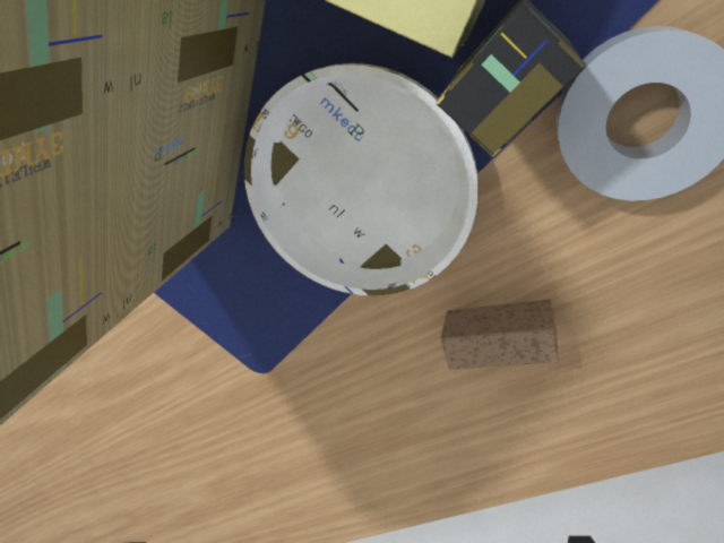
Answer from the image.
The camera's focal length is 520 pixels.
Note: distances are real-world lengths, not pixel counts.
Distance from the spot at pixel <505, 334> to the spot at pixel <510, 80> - 0.145 m
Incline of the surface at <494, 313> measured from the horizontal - 90 degrees
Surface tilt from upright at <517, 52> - 90 degrees
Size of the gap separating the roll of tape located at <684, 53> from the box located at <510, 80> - 0.011 m
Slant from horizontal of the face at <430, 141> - 0 degrees
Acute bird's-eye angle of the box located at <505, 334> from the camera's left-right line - 17 degrees
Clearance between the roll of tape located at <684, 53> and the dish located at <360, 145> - 0.038 m
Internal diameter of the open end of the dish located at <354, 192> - 0.116 m
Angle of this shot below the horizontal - 57 degrees
